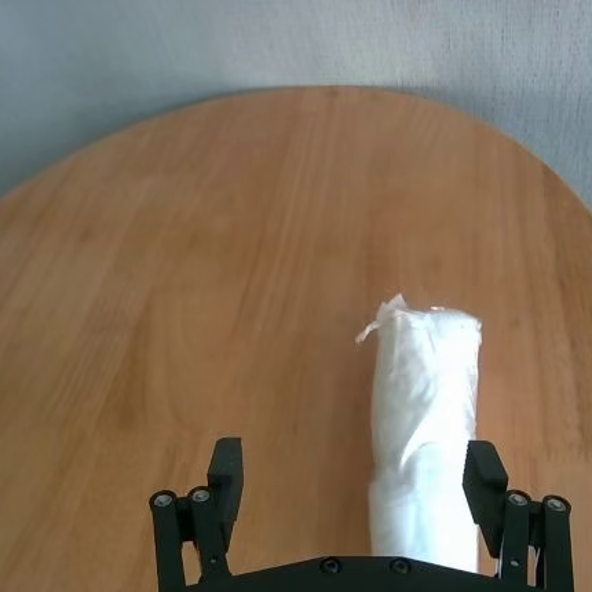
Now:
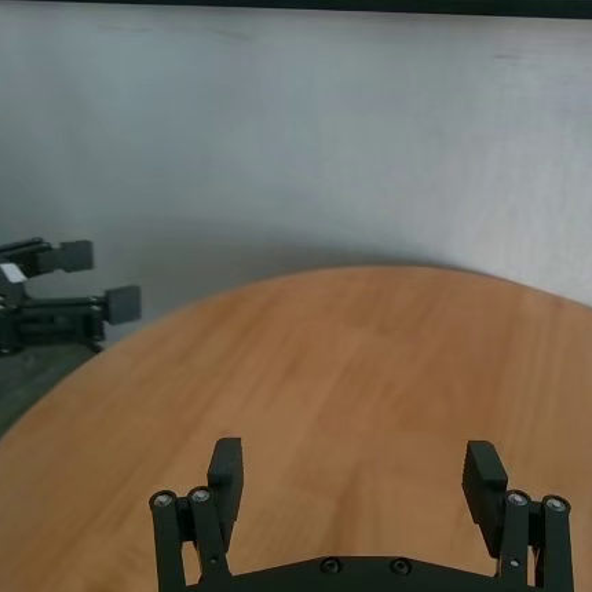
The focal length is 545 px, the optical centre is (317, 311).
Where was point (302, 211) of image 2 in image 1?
[87, 85]
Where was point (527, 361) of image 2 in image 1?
[304, 153]
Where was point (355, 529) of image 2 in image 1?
[148, 348]
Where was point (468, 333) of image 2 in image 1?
[249, 147]
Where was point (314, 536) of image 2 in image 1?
[112, 367]
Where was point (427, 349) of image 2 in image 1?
[211, 173]
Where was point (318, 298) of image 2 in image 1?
[108, 161]
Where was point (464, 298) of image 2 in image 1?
[246, 116]
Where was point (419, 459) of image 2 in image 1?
[204, 271]
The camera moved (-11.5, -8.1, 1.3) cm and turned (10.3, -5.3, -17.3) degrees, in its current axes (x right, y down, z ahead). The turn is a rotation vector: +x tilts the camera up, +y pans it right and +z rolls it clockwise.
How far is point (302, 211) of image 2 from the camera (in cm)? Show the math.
Same point in image 1: (87, 85)
Lens distortion: small
Without the rotation = (87, 85) rotated by (-10.3, 5.3, 17.3) degrees = (212, 152)
Disparity in x = 212 - 302 = -90 px
Pixels from centre = 212 - 317 = -105 px
Depth = (focal length * move right - pixels from centre * move ahead) / disparity = (545 * (-11.5) - (-105) * 1.3) / (-90) = (-6267.5 - (-136.5)) / (-90) = -6131 / (-90) = 68.1 cm
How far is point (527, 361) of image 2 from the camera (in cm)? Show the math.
Same point in image 1: (304, 153)
Lens distortion: small
Without the rotation = (304, 153) rotated by (-10.3, 5.3, 17.3) degrees = (385, 264)
Disparity in x = 385 - 527 = -142 px
Pixels from centre = 385 - 317 = 68 px
Depth = (focal length * move right - pixels from centre * move ahead) / disparity = (545 * (-11.5) - 68 * 1.3) / (-142) = (-6267.5 - 88.4) / (-142) = -6355.9 / (-142) = 44.8 cm
